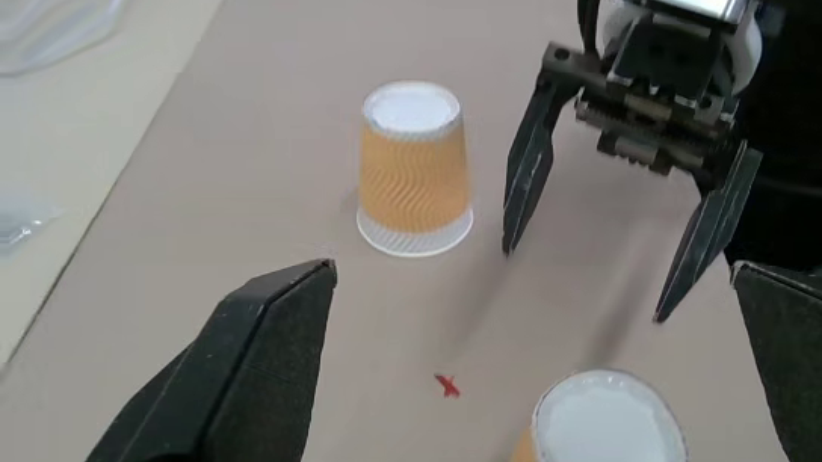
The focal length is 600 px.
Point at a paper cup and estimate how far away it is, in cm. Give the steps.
Pixel: (414, 212)
Edge pixels: (414, 82), (414, 255)
Size in pixels = 255 − 82 = 173 px
True size ≈ 9.6 cm
Distance from the camera = focal length × true size / size in pixels = 600 × 9.6 / 173 = 33.3 cm
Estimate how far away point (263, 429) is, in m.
0.071
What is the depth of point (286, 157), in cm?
40.2
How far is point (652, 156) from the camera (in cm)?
24.6
